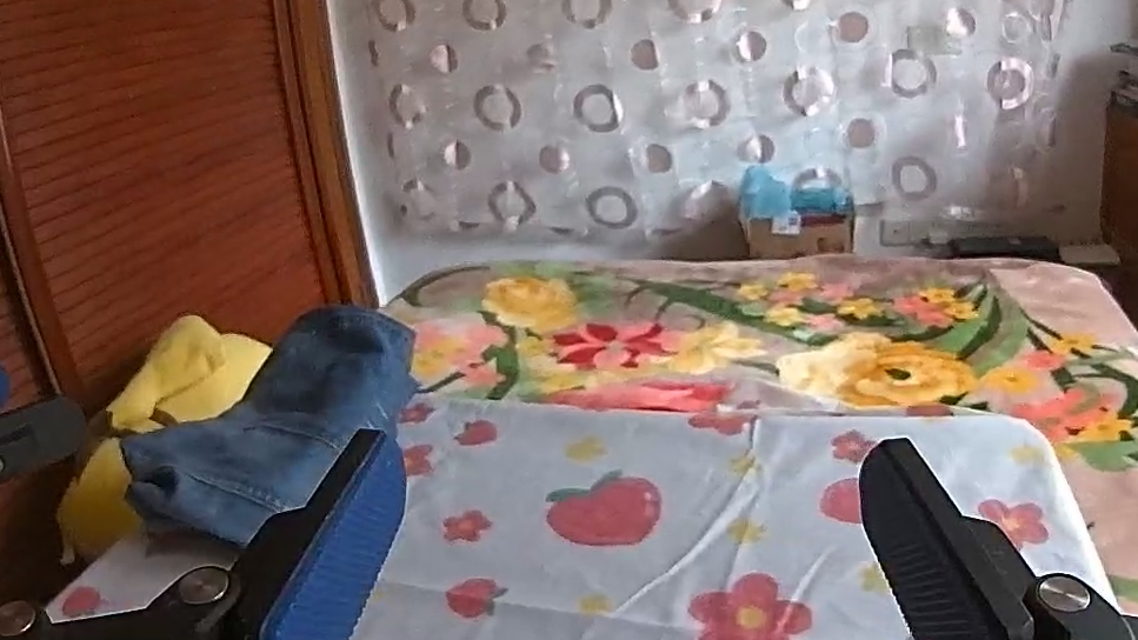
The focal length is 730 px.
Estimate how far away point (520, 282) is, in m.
1.557
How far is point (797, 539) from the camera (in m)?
0.421
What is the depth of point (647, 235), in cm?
230.1
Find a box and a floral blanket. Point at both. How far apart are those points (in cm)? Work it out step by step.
Box: at (825, 231), depth: about 194.1 cm
Floral blanket: at (726, 342), depth: about 127.6 cm
Difference in the image plane: about 42.1 cm
Depth difference = 194.1 - 127.6 = 66.5 cm
Distance = sqrt(difference in the image plane^2 + depth difference^2) = sqrt(42.1^2 + 66.5^2) = 78.7 cm
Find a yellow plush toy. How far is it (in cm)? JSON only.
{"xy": [197, 370], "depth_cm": 76.4}
